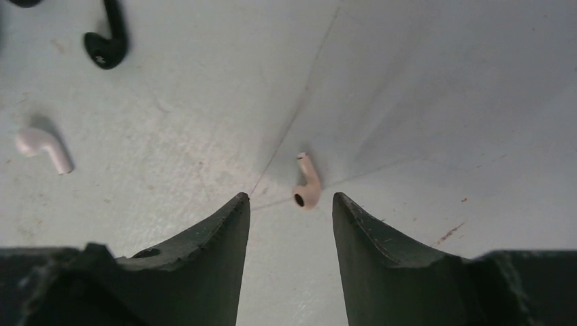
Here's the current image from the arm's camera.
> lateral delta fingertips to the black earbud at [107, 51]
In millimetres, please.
83 millimetres to the left or so.
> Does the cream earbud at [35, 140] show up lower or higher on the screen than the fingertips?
In the photo, the cream earbud at [35, 140] appears higher than the fingertips.
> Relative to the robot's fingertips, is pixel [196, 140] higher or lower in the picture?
In the picture, pixel [196, 140] appears higher than the robot's fingertips.
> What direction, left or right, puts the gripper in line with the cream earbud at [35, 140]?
left
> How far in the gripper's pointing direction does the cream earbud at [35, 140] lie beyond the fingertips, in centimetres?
It's 2.7 centimetres.
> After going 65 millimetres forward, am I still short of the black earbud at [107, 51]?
Nope
